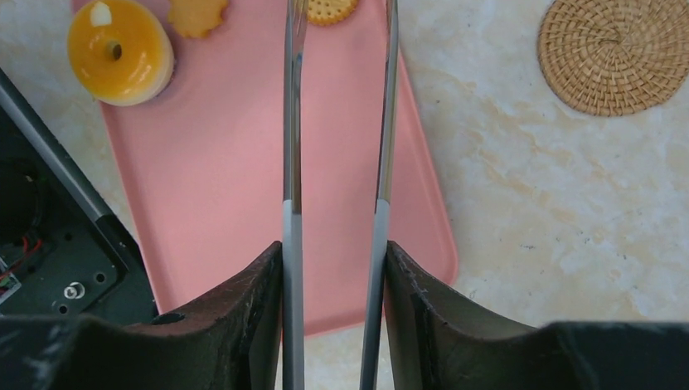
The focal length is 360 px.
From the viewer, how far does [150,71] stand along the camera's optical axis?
24.1cm

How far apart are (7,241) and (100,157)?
8.7 centimetres

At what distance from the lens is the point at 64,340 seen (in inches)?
1.28

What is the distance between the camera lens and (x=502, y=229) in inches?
9.98

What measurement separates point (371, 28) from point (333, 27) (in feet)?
0.087

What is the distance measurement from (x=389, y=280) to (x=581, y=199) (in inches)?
7.82

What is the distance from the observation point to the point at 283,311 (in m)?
0.118

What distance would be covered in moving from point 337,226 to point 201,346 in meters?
0.210

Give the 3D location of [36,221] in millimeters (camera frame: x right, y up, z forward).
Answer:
(-232, -20, 268)

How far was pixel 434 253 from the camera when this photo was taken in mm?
254

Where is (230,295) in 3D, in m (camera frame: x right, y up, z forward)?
(-0.028, -0.025, 0.088)

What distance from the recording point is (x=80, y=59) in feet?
0.784

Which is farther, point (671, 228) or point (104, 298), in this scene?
point (104, 298)

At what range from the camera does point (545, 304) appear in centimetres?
25.2

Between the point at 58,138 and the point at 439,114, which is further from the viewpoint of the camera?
the point at 58,138

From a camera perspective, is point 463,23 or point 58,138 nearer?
point 463,23

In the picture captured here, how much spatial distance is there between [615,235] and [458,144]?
12.6cm

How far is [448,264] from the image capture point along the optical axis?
25.2 cm

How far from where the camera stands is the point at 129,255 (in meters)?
0.277

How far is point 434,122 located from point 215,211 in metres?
0.173

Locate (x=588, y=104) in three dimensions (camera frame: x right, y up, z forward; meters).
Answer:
(0.166, 0.061, 0.241)
